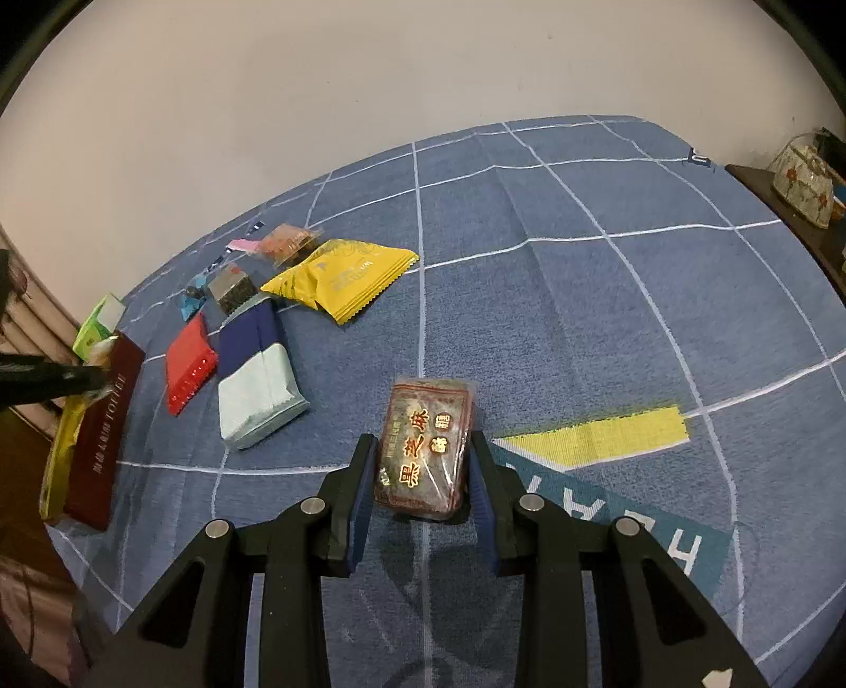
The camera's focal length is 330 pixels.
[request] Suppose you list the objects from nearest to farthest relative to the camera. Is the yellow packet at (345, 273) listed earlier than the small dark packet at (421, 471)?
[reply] No
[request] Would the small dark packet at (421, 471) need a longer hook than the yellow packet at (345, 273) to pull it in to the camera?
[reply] No
